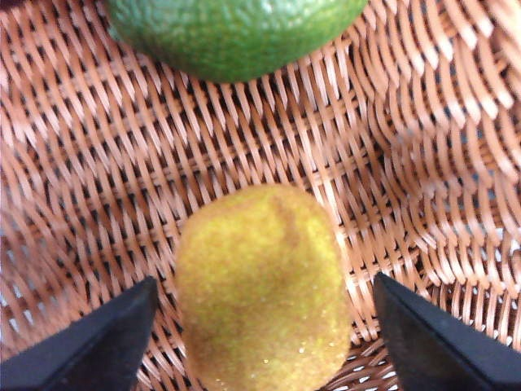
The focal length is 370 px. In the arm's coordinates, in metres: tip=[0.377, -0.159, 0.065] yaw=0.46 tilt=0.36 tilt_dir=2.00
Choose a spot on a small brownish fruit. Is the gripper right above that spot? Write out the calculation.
Small brownish fruit: pixel (264, 289)
Going straight down, the gripper lands at: (269, 284)
Offset right in the image: about -0.001 m
Offset up in the image: about 0.005 m
Image right, in the arm's axes = (cos(yaw), sin(yaw)) = (cos(0.46), sin(0.46)) = (0.896, 0.444)
Image up, in the arm's axes = (-sin(yaw), cos(yaw)) = (-0.444, 0.896)
Move = offset right * image right + offset up * image up = -0.001 * (0.896, 0.444) + 0.005 * (-0.444, 0.896) = (-0.003, 0.004) m
Goal = tip + move = (0.377, -0.159) + (-0.003, 0.004) = (0.374, -0.155) m
Distance to move = sqrt((-0.003)^2 + 0.004^2) = 0.005 m
Lined up (within 0.02 m)? 0.005 < 0.02, so yes
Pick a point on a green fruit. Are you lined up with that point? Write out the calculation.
Green fruit: pixel (231, 32)
Going straight down, the gripper lands at: (269, 284)
Offset right in the image: about -0.010 m
Offset up in the image: about 0.074 m
Image right, in the arm's axes = (cos(yaw), sin(yaw)) = (cos(0.46), sin(0.46)) = (0.896, 0.444)
Image up, in the arm's axes = (-sin(yaw), cos(yaw)) = (-0.444, 0.896)
Move = offset right * image right + offset up * image up = -0.010 * (0.896, 0.444) + 0.074 * (-0.444, 0.896) = (-0.042, 0.062) m
Goal = tip + move = (0.377, -0.159) + (-0.042, 0.062) = (0.335, -0.097) m
Distance to move = sqrt((-0.042)^2 + 0.062^2) = 0.075 m
Lined up (within 0.02 m)? 0.075 >= 0.02, so no
